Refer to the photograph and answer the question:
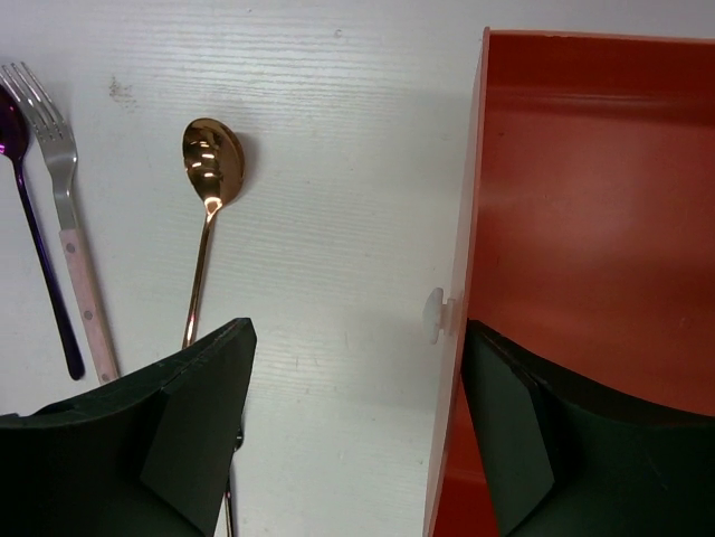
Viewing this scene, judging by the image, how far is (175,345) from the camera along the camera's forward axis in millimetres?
297

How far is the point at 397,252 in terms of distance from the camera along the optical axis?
26.5 centimetres

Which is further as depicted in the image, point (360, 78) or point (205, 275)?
point (205, 275)

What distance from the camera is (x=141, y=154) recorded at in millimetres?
275

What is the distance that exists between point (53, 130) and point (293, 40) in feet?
0.541

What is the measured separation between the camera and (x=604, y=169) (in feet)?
0.656

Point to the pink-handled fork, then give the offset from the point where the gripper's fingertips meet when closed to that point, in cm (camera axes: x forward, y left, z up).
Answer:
[62, 190], offset (13.5, 19.0, 7.0)

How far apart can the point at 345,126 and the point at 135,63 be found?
135 mm

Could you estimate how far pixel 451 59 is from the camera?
24.1 cm

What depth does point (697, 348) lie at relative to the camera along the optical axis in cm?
20.3

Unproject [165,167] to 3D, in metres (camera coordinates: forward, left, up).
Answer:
(0.275, 0.118, 0.062)

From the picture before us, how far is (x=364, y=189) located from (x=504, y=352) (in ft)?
0.563

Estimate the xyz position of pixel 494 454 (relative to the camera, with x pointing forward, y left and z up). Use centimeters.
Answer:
(11.0, -3.5, -4.7)

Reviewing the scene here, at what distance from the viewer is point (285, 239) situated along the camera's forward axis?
0.274 meters

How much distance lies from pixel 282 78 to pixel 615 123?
6.93 inches

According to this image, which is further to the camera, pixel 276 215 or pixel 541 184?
pixel 276 215

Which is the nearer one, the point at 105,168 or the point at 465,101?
the point at 465,101

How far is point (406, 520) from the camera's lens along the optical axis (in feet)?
0.979

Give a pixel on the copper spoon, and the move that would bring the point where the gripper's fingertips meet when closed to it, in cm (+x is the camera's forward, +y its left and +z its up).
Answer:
(210, 157), offset (9.4, 7.9, 8.1)
